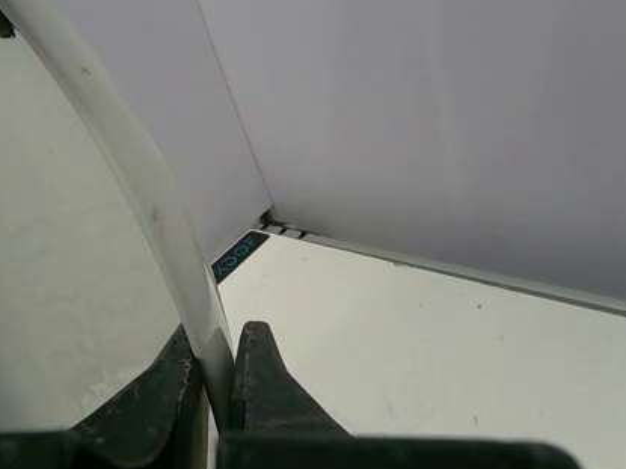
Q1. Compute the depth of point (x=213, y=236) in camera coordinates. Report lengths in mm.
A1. 646

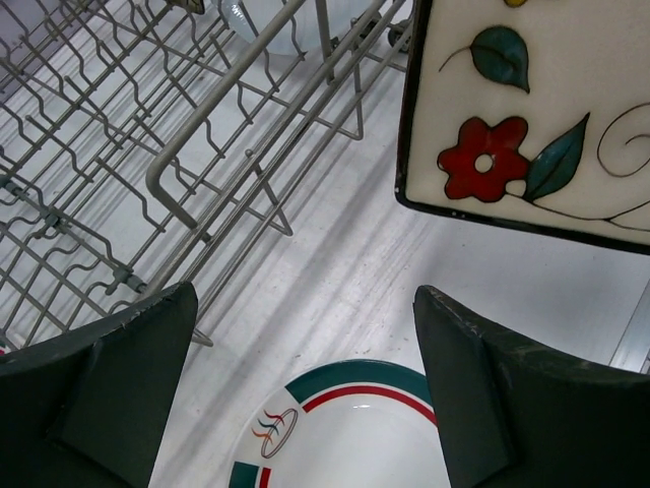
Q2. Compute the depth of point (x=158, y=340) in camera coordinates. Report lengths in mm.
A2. 118

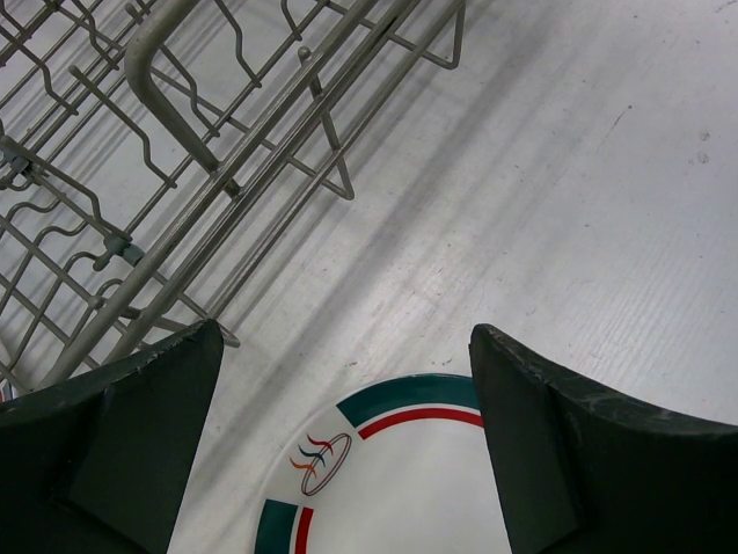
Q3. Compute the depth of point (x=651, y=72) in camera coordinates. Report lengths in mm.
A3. 311

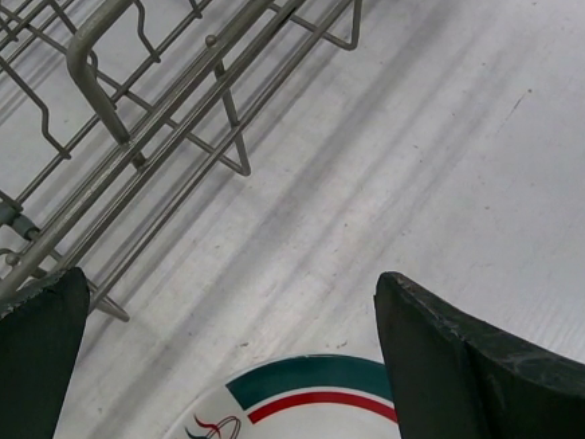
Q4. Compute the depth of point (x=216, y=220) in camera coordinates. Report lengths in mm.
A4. 343

